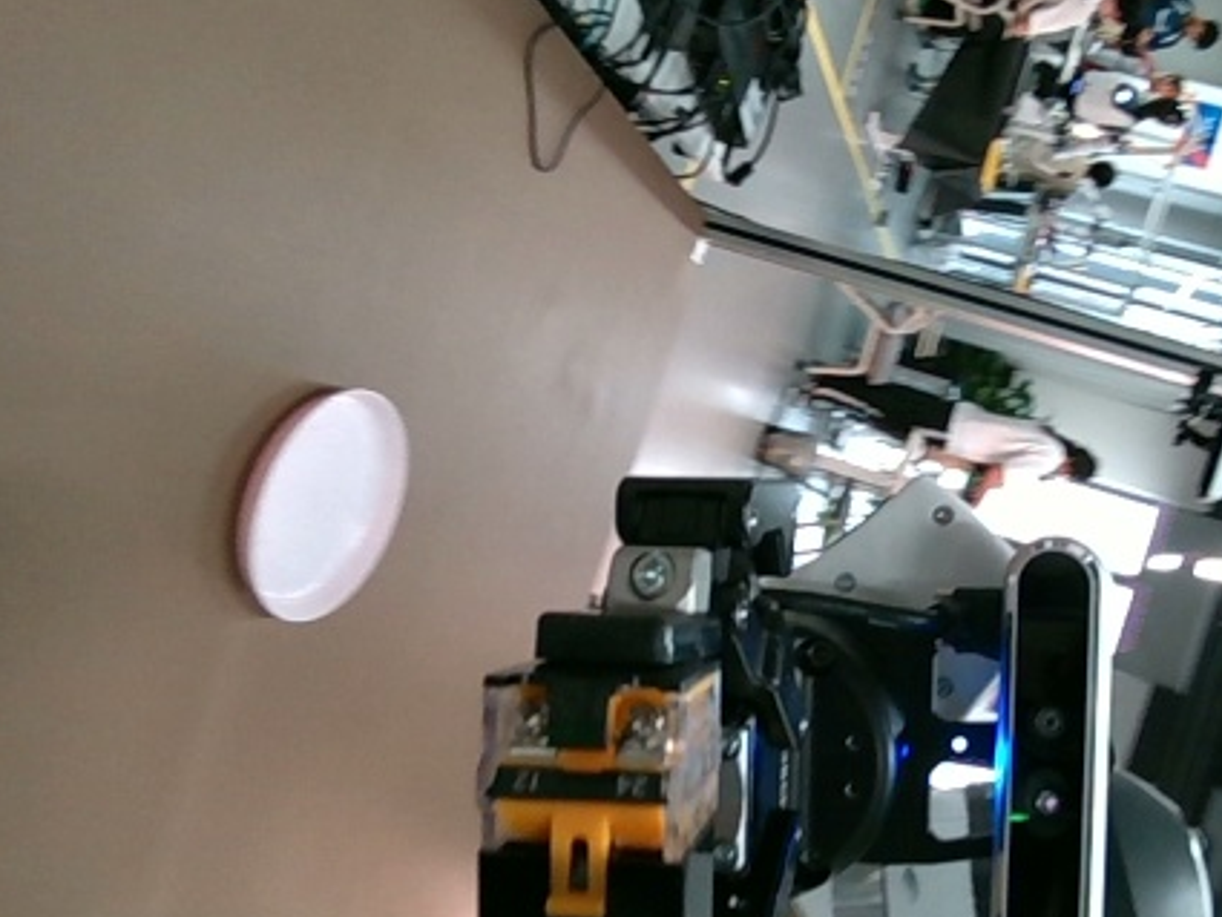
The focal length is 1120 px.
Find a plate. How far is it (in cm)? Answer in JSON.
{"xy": [329, 481], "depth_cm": 85.7}
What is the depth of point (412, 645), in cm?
108.6
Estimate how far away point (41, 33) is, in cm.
52.9
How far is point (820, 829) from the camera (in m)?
0.30
